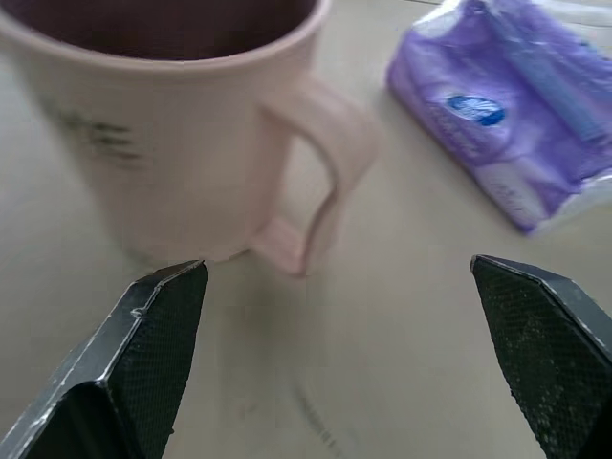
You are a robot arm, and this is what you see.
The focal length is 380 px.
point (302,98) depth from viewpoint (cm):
10.1
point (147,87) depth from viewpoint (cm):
7.7
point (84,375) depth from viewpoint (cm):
5.5
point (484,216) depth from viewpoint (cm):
19.5
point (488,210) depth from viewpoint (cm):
19.7
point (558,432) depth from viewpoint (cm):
6.7
